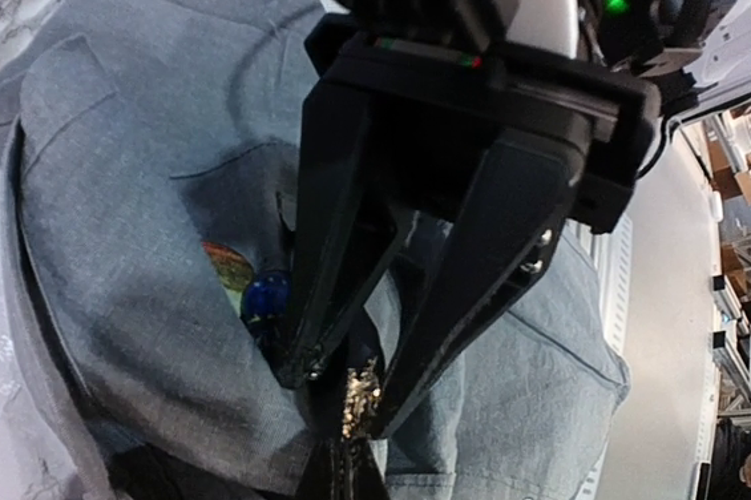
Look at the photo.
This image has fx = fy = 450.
How should I move — left/right, up/down — so the gripper aims at the garment at (x=118, y=230)? Answer: 5.4 cm left, then 4.3 cm up
